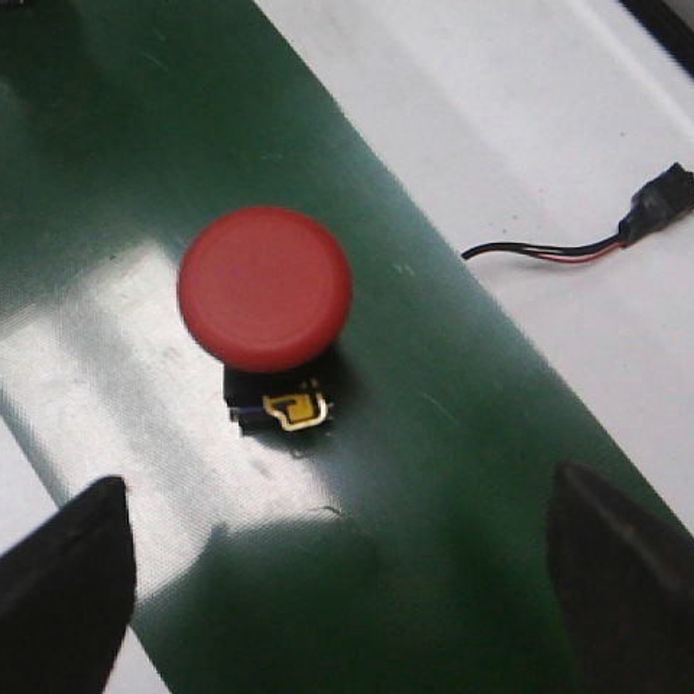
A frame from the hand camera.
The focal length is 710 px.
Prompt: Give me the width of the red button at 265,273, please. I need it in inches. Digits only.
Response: 1.6

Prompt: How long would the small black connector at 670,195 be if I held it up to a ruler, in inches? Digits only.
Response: 1.6

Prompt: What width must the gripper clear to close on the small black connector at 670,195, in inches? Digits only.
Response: 0.8

